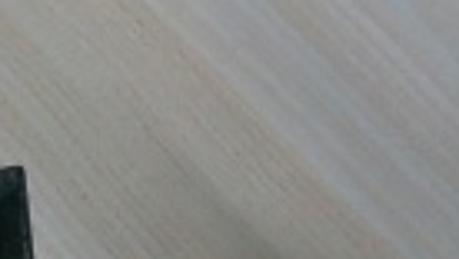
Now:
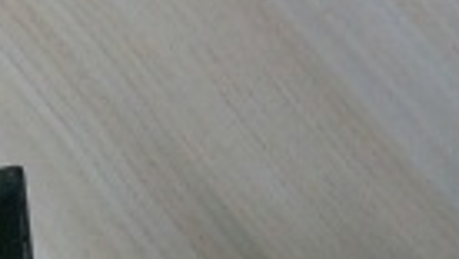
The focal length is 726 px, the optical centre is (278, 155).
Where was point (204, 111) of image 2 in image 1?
[130, 144]
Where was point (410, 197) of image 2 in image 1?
[324, 212]
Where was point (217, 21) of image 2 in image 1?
[139, 62]
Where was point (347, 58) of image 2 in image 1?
[259, 88]
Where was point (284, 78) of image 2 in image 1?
[202, 110]
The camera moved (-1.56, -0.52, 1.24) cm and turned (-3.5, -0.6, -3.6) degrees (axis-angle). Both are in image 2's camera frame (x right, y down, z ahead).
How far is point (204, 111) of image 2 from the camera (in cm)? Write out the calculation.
Match in image 1: (130, 144)
Lens distortion: small
With the camera's turn undone = (130, 144) rotated by (3.5, 0.6, 3.6) degrees = (140, 91)
Disparity in x = 140 - 204 = -64 px
Pixels from centre = 140 - 278 = -138 px
Depth = (focal length * move right - pixels from centre * move ahead) / disparity = (726 * (-1.56) - (-138) * 1.24) / (-64) = (-1132.56 - (-171.12)) / (-64) = -961.44 / (-64) = 15.0 cm
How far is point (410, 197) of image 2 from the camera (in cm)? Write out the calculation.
Match in image 1: (324, 212)
Lens distortion: small
With the camera's turn undone = (324, 212) rotated by (3.5, 0.6, 3.6) degrees = (329, 171)
Disparity in x = 329 - 410 = -81 px
Pixels from centre = 329 - 278 = 51 px
Depth = (focal length * move right - pixels from centre * move ahead) / disparity = (726 * (-1.56) - 51 * 1.24) / (-81) = (-1132.56 - 63.24) / (-81) = -1195.8 / (-81) = 14.8 cm
